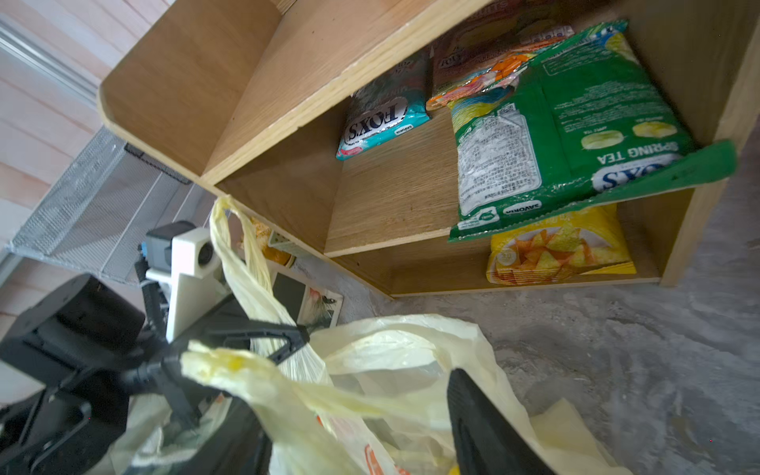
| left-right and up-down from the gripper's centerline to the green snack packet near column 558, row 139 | 127 mm to the right / 62 mm up |
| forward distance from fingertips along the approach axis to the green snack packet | 112 mm |
